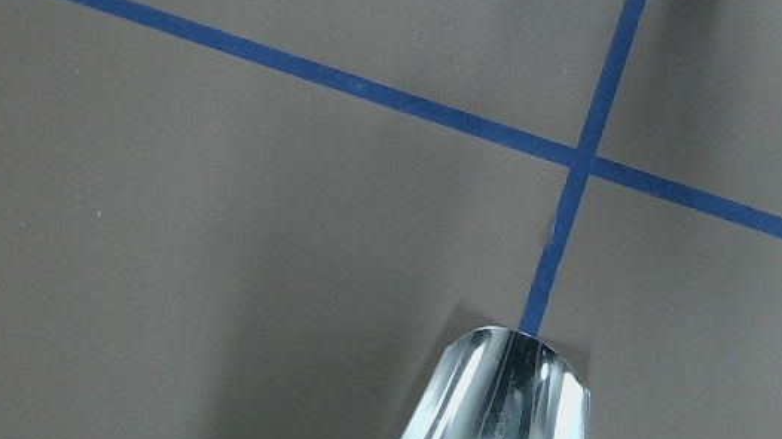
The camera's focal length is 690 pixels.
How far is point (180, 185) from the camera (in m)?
0.34
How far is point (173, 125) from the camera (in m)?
0.34
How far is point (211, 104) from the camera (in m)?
0.34
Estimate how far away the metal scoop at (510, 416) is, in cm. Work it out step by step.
Physical size ≈ 8.1 cm
Opposite edges: (412, 416), (586, 416)
Apparent size = 586 − 412 = 174 px
Depth = focal length × physical size ÷ apparent size = 690 × 8.1 ÷ 174 = 32.1 cm
